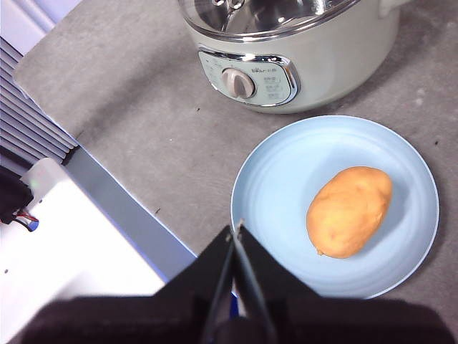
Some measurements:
> In this picture, how far from the camera is the steamer at column 286, row 51? Answer in a sentence.
It's roughly 30.5 centimetres from the lens.
> The potato at column 349, row 211 — how long is it? Tell me briefly.
Around 9.3 centimetres long.
> What is the Euclidean distance between the steamer at column 286, row 51 and the plate at column 283, row 187? Tell me briefly.
~14.6 centimetres
